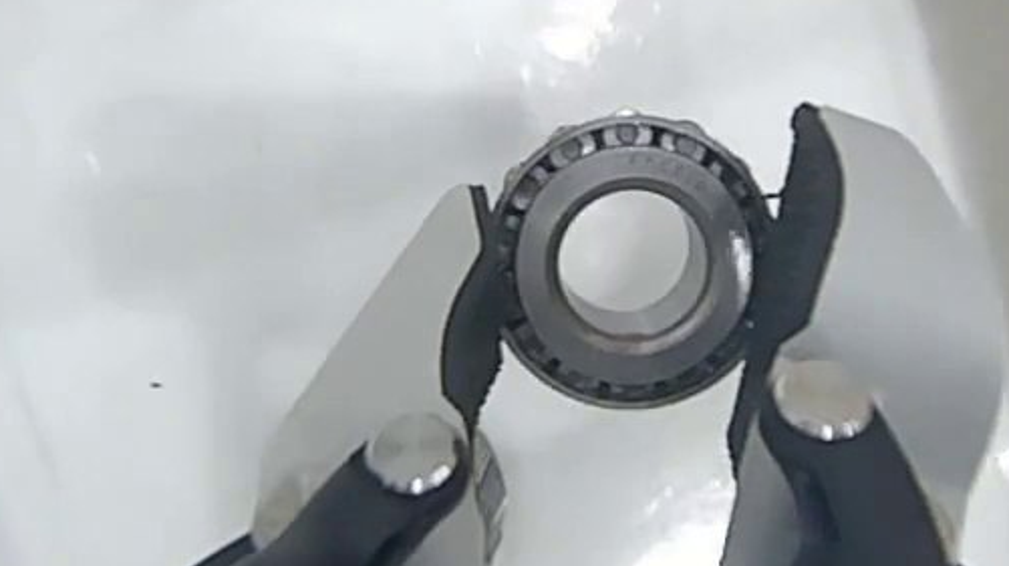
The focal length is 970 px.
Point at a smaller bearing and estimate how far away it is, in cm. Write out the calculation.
Position in the image: (673, 345)
Edge pixels: (594, 401), (653, 117)
Size in the image = √((653 − 594)² + (401 − 117)²) = 290 px
True size ≈ 3.5 cm
Distance = focal length × true size / size in the image = 970 × 3.5 / 290 = 11.7 cm
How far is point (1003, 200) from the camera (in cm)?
15.6
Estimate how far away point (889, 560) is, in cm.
7.4
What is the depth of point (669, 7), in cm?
15.3
